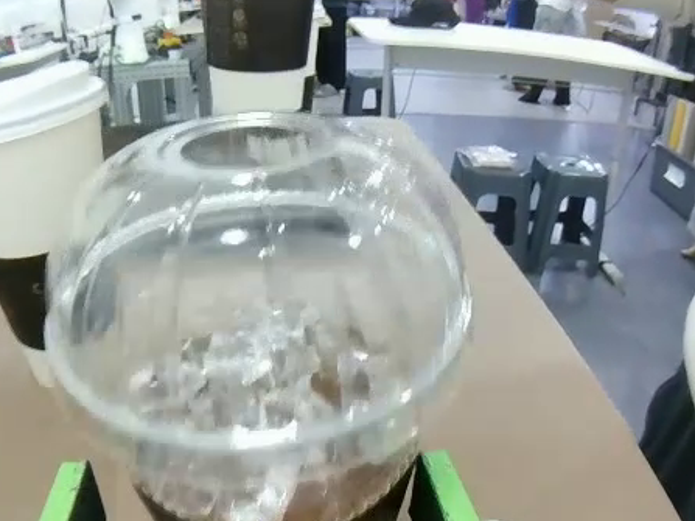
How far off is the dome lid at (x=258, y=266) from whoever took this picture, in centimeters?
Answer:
approximately 8.8 cm
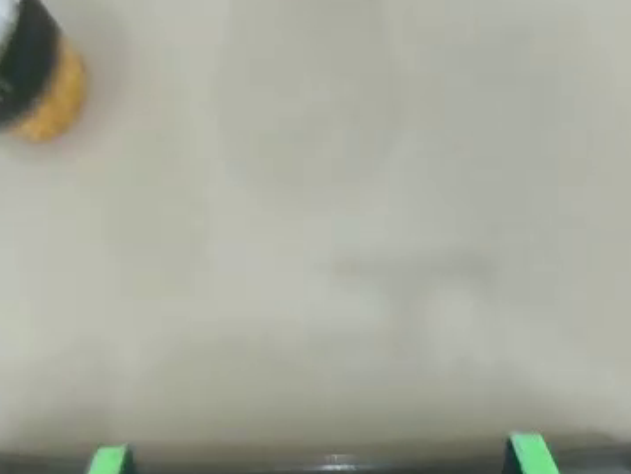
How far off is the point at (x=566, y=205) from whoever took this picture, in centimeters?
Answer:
approximately 31.5 cm
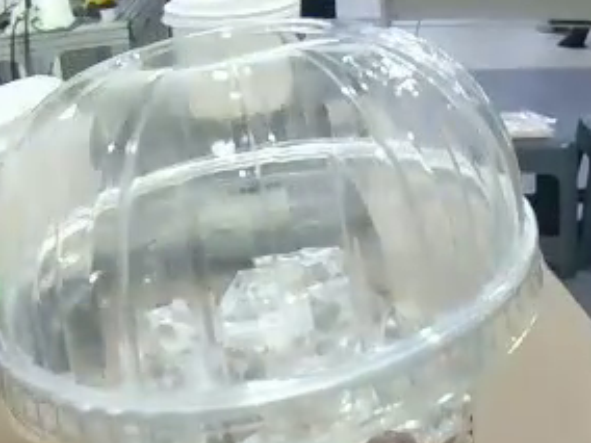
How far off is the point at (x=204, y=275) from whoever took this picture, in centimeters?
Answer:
approximately 8.6 cm
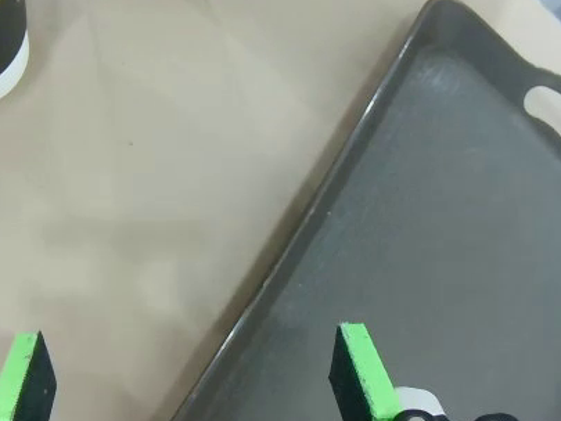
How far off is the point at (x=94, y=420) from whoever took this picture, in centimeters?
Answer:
approximately 22.4 cm
